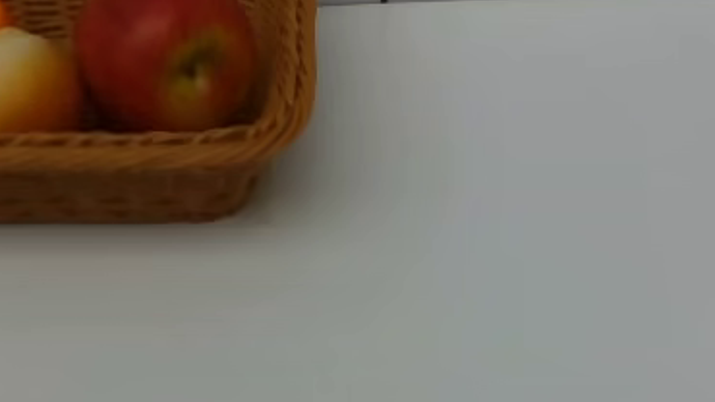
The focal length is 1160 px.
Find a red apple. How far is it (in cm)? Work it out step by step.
Position in the image: (167, 51)
Edges: (76, 48), (256, 48)
Apparent size = 256 − 76 = 180 px
Actual size ≈ 8.4 cm
Depth = focal length × actual size ÷ apparent size = 1160 × 8.4 ÷ 180 = 54.1 cm
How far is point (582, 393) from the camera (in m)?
0.482
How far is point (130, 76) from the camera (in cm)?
52.6
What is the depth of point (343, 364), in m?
0.497
